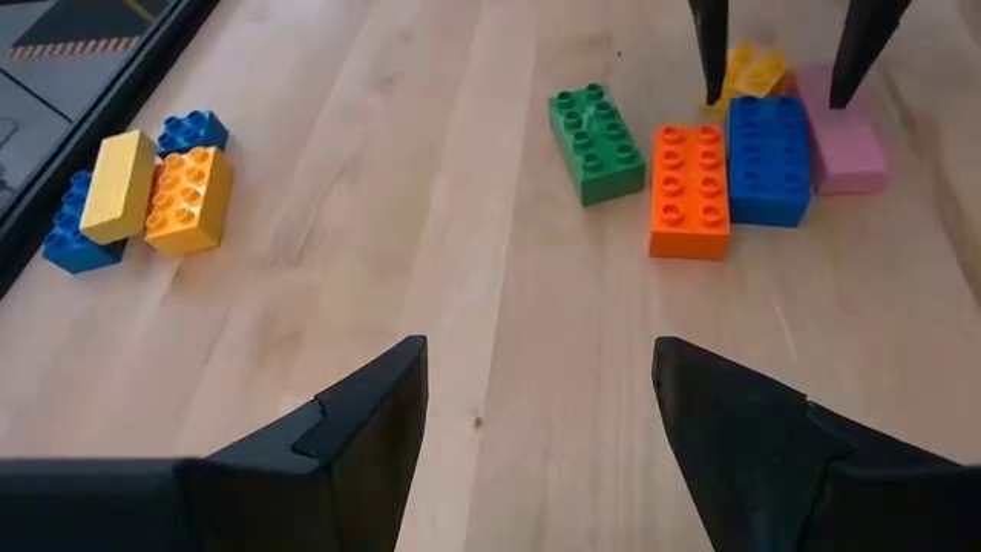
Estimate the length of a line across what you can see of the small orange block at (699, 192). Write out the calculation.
Physical size ≈ 3.2 cm
Endpoints: (652, 192), (727, 192)
Size in the image = 727 - 652 = 75 px
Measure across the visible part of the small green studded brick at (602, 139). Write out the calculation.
Physical size ≈ 3.2 cm
Endpoints: (564, 155), (627, 130)
Size in the image = √((627 - 564)² + (155 - 130)²) = 68 px
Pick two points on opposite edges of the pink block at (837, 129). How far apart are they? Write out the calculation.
Physical size ≈ 2.7 cm
Endpoints: (811, 135), (872, 122)
Size in the image = √((872 - 811)² + (135 - 122)²) = 62 px
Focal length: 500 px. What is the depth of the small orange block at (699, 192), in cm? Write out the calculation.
Distance = focal length × physical size / size in the image = 500 × 3.2 / 75 = 21.3 cm
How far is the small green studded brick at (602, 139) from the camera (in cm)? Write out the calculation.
Distance = focal length × physical size / size in the image = 500 × 3.2 / 68 = 23.5 cm
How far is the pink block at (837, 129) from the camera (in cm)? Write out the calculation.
Distance = focal length × physical size / size in the image = 500 × 2.7 / 62 = 21.8 cm
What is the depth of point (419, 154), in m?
0.292
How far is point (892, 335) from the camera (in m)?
0.190
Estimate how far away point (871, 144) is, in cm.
22.1
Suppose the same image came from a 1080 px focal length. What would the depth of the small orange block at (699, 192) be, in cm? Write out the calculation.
Distance = focal length × physical size / size in the image = 1080 × 3.2 / 75 = 46.1 cm
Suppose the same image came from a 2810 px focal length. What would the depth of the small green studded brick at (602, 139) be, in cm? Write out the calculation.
Distance = focal length × physical size / size in the image = 2810 × 3.2 / 68 = 132.2 cm
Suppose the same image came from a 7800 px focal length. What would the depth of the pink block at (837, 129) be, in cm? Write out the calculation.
Distance = focal length × physical size / size in the image = 7800 × 2.7 / 62 = 339.7 cm
